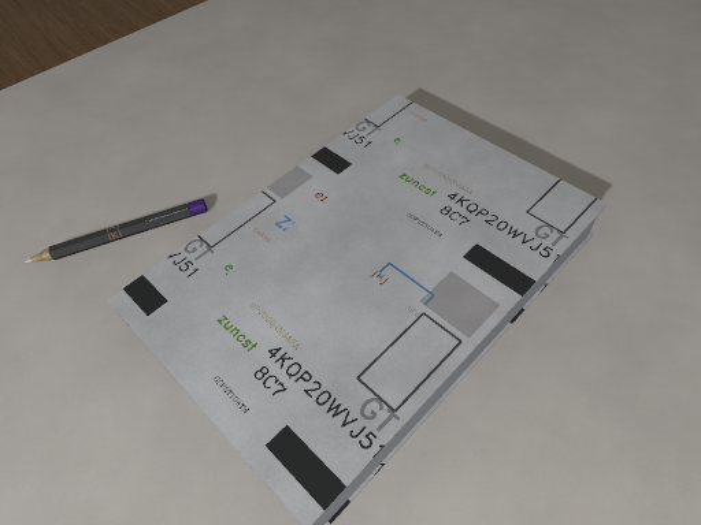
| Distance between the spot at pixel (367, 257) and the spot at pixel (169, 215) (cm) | 12.5 |
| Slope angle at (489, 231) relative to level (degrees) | 0 |
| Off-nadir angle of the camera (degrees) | 37 |
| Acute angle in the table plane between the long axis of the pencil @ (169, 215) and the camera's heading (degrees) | 73 |
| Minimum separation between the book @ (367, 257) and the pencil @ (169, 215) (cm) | 3.1 |
